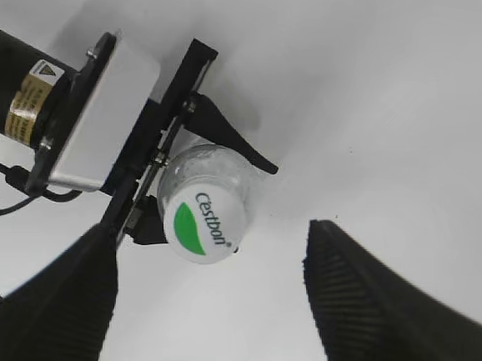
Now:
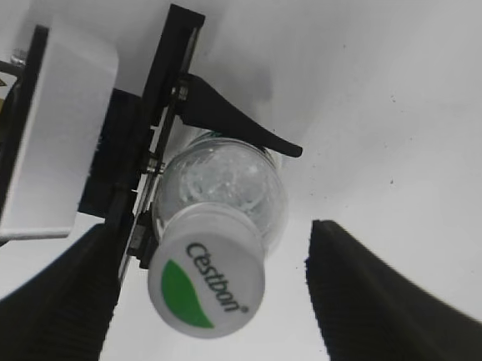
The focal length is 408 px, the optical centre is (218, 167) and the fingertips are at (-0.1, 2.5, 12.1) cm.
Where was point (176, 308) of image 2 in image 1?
[182, 238]
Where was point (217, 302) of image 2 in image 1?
[210, 236]
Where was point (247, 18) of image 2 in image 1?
[249, 61]
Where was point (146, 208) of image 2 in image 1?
[144, 196]
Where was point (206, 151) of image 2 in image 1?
[206, 150]
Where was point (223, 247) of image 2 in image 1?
[220, 198]
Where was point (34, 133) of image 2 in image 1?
[94, 109]
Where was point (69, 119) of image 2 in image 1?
[120, 103]
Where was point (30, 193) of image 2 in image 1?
[81, 152]
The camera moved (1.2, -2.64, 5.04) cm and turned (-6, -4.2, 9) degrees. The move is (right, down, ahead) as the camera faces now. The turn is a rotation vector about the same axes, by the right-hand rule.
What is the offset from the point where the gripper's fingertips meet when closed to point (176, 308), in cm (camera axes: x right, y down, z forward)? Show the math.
In image 1: (182, 238)
Lens distortion: small
Without the rotation = (182, 238) rotated by (6, 4.2, -9) degrees = (220, 197)
Shift in y = 197 - 308 = -111 px
Pixels from centre = 197 - 167 = 30 px
Depth = (focal length * move down - pixels from centre * move ahead) / shift = (408 * (-2.64) - 30 * 5.04) / (-111) = (-1077.12 - 151.2) / (-111) = -1228.32 / (-111) = 11.1 cm
Right of the camera = (x - centre x) * depth / focal length = (176 - 218) * 11.1 / 408 = -1.1 cm
Down from the camera = (y - centre y) * depth / focal length = (308 - 167) * 11.1 / 408 = 3.8 cm
From the fingertips = (right, down, depth) - fingertips = (-1.1, 3.8, 11.1) - (-0.1, 2.5, 12.1) = (-1.0, 1.3, -1.0) cm
Between the fingers? yes
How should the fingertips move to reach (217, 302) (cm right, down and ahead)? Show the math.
In image 1: (210, 236)
Lens distortion: small
Without the rotation = (210, 236) rotated by (6, 4.2, -9) degrees = (247, 191)
Shift in y = 191 - 302 = -111 px
Pixels from centre = 191 - 167 = 24 px
Depth = (focal length * move down - pixels from centre * move ahead) / shift = (408 * (-2.64) - 24 * 5.04) / (-111) = (-1077.12 - 120.96) / (-111) = -1198.08 / (-111) = 10.8 cm
Right of the camera = (x - centre x) * depth / focal length = (217 - 218) * 10.8 / 408 = 0.0 cm
Down from the camera = (y - centre y) * depth / focal length = (302 - 167) * 10.8 / 408 = 3.6 cm
From the fingertips = (right, down, depth) - fingertips = (0.0, 3.6, 10.8) - (-0.1, 2.5, 12.1) = (0.1, 1.1, -1.3) cm
Between the fingers? yes
